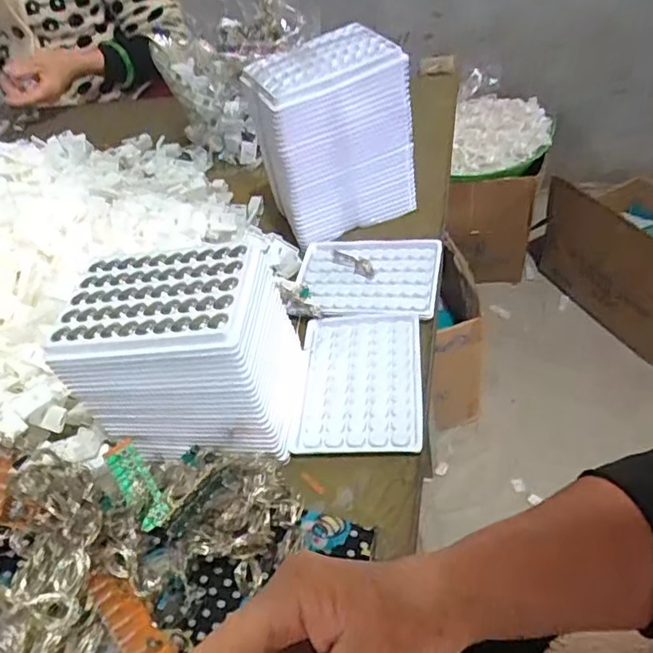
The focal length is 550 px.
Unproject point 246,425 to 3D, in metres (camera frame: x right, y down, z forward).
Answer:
(-0.054, 0.066, 0.370)

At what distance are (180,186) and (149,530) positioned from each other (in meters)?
0.378

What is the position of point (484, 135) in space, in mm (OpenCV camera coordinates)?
(379, -460, 1332)

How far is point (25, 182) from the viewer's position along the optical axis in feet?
1.814

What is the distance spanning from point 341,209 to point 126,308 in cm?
27.2

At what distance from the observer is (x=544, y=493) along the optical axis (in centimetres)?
107.9

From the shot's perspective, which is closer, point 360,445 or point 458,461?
point 360,445

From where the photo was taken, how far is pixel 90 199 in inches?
21.94

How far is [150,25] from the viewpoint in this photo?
102.9 cm

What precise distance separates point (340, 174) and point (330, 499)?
0.999ft

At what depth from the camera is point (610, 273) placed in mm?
1198

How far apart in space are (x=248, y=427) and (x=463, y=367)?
91.7cm

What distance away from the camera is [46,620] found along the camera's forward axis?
30.8 centimetres

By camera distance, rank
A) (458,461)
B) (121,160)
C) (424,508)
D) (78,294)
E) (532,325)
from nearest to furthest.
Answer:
(78,294) < (121,160) < (424,508) < (458,461) < (532,325)

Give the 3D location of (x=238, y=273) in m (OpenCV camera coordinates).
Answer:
(-0.056, -0.034, 0.353)

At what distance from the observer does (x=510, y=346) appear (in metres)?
1.289

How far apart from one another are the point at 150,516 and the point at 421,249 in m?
0.320

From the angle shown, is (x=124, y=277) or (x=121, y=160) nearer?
(x=124, y=277)

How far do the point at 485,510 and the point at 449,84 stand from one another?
0.781m

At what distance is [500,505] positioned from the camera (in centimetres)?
108.2

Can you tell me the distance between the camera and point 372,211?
0.565 metres

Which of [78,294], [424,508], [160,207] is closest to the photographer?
[78,294]

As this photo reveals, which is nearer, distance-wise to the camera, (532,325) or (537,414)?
(537,414)
